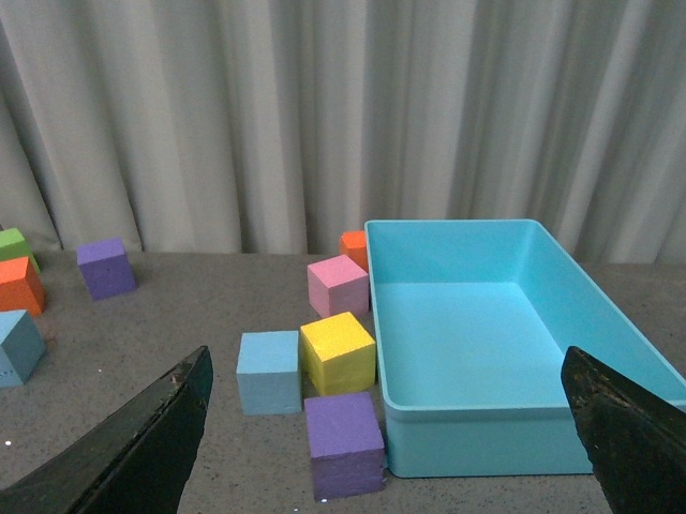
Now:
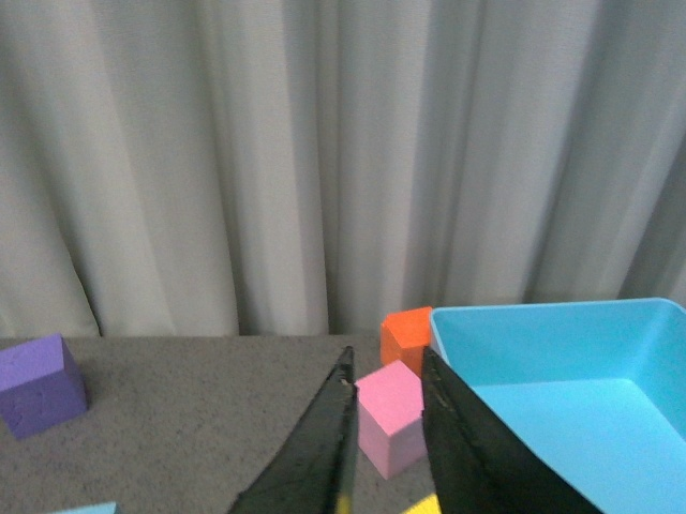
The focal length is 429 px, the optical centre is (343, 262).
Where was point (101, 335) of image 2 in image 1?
[143, 251]
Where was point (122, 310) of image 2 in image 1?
[159, 231]
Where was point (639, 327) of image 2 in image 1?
[516, 241]
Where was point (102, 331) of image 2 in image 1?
[144, 248]
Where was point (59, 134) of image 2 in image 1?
[124, 101]
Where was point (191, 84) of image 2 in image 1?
[212, 68]
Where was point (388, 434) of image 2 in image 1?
[328, 287]
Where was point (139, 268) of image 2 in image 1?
[173, 198]
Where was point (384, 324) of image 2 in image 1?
[341, 238]
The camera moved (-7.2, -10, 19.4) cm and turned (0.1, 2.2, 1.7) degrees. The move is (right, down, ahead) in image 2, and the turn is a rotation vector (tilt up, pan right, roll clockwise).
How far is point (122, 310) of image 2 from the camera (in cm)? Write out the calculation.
In image 1: (159, 231)
Lens distortion: small
Corrected for the turn = (159, 231) rotated by (-0.1, -2.2, -1.7) degrees = (138, 237)
Parallax in y = 237 − 310 = -73 px
Pixels from centre = 237 − 262 = -25 px
Depth = (focal length × move down − pixels from centre × move ahead) / parallax = (429 × (-10) − (-25) × 19.4) / (-73) = (-4290 − (-485)) / (-73) = -3805 / (-73) = 52.1 cm
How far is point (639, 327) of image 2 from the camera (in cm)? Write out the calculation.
In image 1: (516, 241)
Lens distortion: small
Corrected for the turn = (516, 241) rotated by (-0.1, -2.2, -1.7) degrees = (496, 237)
Parallax in x = 496 − 639 = -143 px
Pixels from centre = 496 − 343 = 153 px
Depth = (focal length × move right − pixels from centre × move ahead) / parallax = (429 × (-7.2) − 153 × 19.4) / (-143) = (-3088.8 − 2968.2) / (-143) = -6057 / (-143) = 42.4 cm
